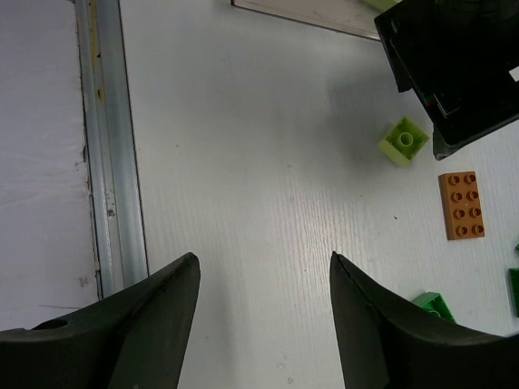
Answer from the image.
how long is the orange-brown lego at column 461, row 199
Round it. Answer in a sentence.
Measured end to end, the orange-brown lego at column 461, row 199 is approximately 6cm.
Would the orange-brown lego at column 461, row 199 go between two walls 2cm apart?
No.
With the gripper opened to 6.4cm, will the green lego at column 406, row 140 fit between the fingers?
Yes.
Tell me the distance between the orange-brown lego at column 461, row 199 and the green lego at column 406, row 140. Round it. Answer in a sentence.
The direct distance between the orange-brown lego at column 461, row 199 and the green lego at column 406, row 140 works out to 8cm.
